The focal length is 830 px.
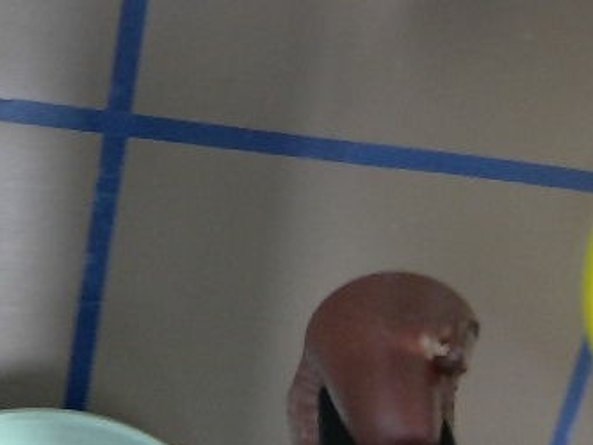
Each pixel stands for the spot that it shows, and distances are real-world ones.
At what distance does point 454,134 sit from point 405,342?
23.5 cm

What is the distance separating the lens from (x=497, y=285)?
1.362 ft

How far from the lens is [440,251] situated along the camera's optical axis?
402 millimetres

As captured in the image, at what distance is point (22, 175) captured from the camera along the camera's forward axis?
35.9cm

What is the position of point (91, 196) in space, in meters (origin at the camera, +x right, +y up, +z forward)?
(-0.089, 0.012, 0.368)

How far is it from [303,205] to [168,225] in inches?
2.42

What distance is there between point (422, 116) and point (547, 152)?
65mm

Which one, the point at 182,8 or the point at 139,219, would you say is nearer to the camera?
the point at 182,8

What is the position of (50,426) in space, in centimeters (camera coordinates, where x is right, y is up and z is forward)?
(-11.4, -9.4, 40.3)

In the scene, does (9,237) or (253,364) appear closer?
(9,237)

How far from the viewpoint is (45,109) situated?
1.143 feet

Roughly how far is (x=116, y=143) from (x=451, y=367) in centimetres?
23.6

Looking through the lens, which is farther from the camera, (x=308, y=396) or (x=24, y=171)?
(x=24, y=171)

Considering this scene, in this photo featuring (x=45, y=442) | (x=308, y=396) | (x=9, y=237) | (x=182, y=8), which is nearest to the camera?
(x=308, y=396)

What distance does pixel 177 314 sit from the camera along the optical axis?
39.8cm

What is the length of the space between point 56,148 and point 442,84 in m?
0.170

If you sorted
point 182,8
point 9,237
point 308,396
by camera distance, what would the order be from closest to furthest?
point 308,396, point 182,8, point 9,237

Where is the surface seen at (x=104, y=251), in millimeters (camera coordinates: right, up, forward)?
(-86, -13, 379)

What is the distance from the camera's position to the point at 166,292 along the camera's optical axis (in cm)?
39.3

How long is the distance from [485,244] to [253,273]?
11.2 cm

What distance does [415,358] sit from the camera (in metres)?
0.154

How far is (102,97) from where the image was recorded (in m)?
0.349

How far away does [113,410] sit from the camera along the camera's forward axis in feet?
1.363
